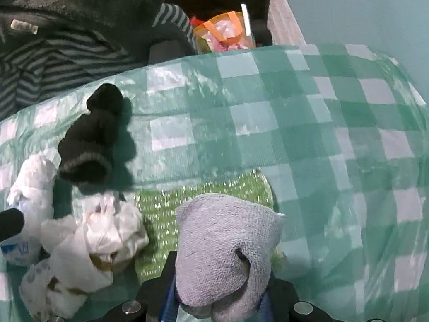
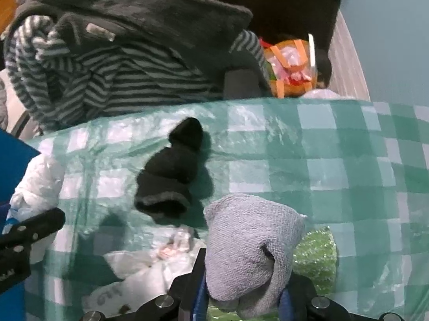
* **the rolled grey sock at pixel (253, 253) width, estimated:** 1.4 inches
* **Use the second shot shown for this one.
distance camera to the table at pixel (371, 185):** 7.9 inches
